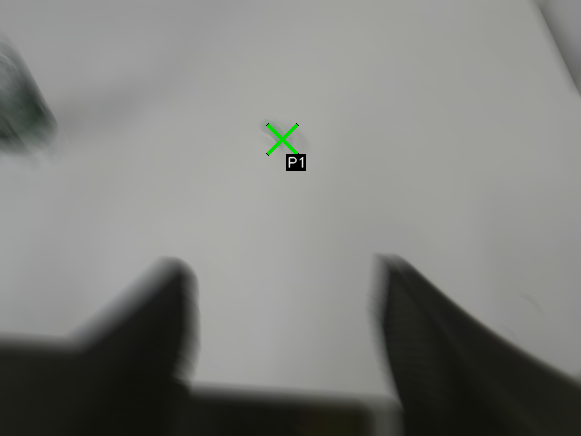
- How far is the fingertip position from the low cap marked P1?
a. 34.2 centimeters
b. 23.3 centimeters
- a.
